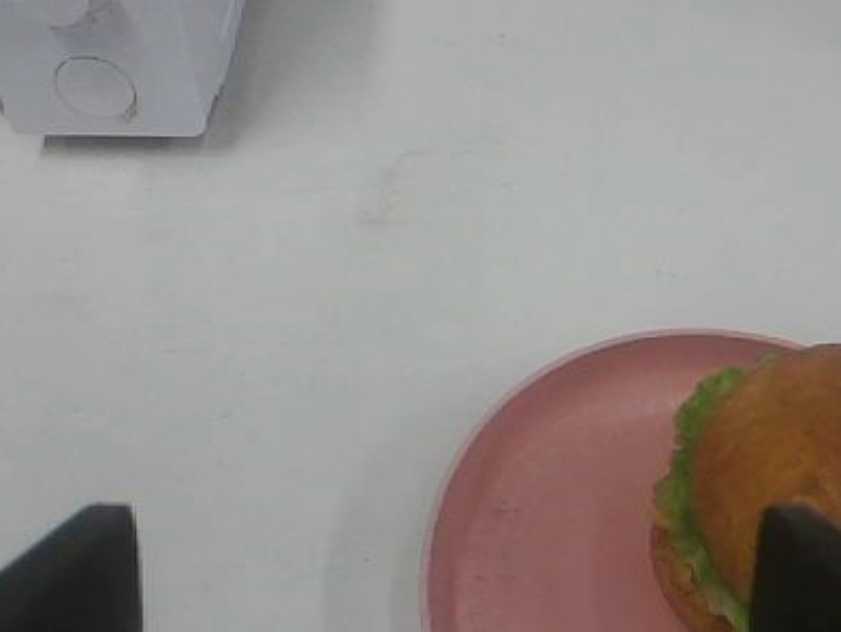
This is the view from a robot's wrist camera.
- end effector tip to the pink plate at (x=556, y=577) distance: 0.264 meters
